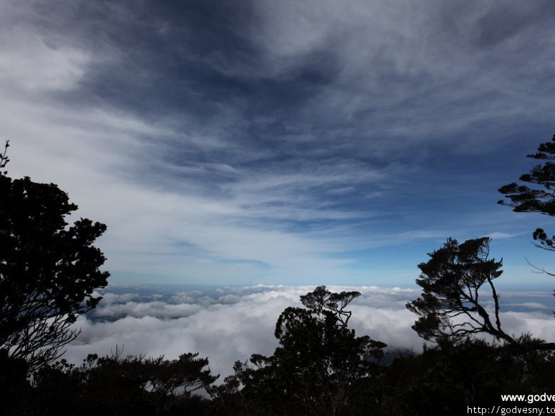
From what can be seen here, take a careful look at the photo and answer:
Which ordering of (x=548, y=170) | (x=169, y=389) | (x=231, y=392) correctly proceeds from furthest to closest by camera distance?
1. (x=231, y=392)
2. (x=169, y=389)
3. (x=548, y=170)

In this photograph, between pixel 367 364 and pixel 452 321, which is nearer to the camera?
pixel 367 364

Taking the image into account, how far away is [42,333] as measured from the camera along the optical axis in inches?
370

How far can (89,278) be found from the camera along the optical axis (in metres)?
9.36

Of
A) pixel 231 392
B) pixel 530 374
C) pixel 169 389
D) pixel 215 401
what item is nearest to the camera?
pixel 530 374

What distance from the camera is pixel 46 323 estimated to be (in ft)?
31.0

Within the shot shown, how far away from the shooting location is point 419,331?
2016 centimetres

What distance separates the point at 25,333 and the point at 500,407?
13.3 metres

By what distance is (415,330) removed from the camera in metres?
20.8

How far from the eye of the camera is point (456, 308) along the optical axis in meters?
19.4

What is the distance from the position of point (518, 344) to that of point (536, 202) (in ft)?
31.4

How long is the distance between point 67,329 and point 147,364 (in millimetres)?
19408

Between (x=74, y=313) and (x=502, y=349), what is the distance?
23.8 metres

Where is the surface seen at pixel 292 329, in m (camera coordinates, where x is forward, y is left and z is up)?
(14.16, -0.80, -6.18)

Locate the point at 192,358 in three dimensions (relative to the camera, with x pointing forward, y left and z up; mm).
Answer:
(31923, 9604, -17206)

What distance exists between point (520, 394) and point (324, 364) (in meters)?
8.01

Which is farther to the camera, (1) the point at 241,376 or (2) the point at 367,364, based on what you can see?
(1) the point at 241,376

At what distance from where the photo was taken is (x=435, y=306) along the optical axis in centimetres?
2022

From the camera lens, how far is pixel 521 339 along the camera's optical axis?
1838 cm

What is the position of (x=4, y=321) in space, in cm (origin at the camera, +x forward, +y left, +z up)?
(840, 812, -339)

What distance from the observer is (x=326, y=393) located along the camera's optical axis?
1399 cm

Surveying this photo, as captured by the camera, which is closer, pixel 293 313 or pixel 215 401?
pixel 293 313

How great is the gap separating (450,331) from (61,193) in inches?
918
